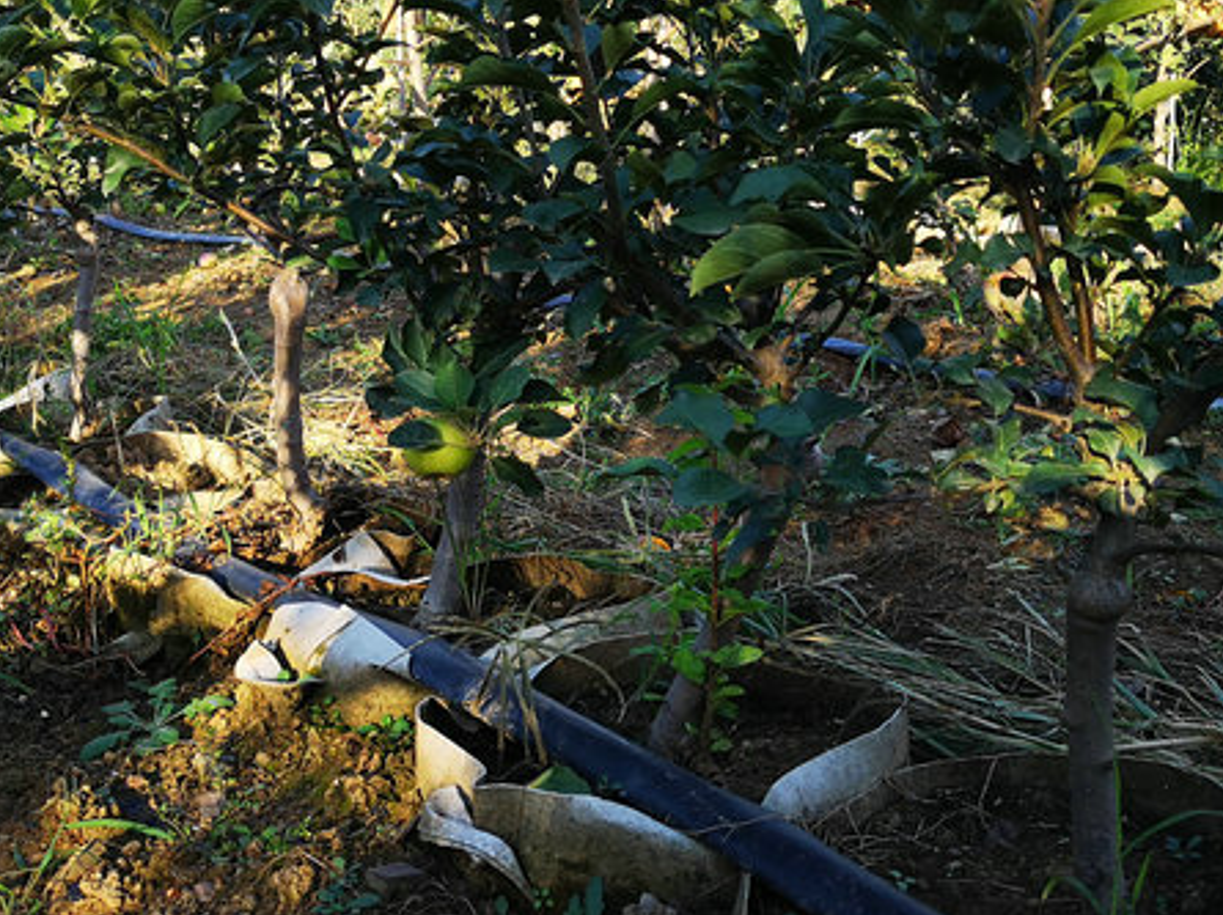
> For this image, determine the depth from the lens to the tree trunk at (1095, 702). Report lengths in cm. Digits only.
101.5
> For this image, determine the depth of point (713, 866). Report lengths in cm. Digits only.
111.8
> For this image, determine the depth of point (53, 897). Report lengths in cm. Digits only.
122.1
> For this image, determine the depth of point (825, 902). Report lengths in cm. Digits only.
105.4
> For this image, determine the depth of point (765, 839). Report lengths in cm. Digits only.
110.3
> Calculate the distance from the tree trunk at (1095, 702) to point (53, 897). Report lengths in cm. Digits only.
84.5
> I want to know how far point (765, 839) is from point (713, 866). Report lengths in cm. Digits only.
4.8
